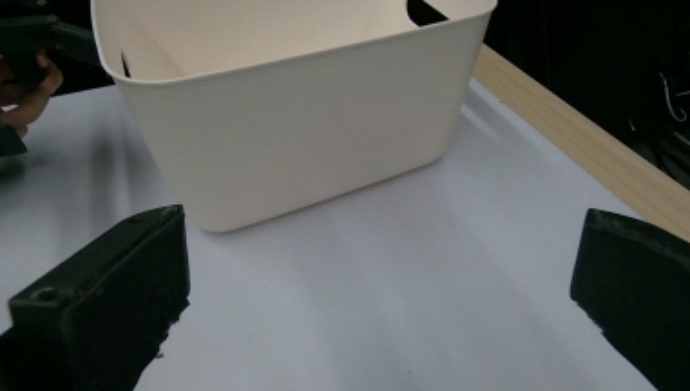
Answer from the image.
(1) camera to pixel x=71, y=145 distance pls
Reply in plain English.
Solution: Estimated at 378 mm.
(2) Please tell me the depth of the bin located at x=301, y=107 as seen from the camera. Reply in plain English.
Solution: Estimated at 245 mm.
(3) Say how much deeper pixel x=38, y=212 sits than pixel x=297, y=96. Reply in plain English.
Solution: by 87 mm
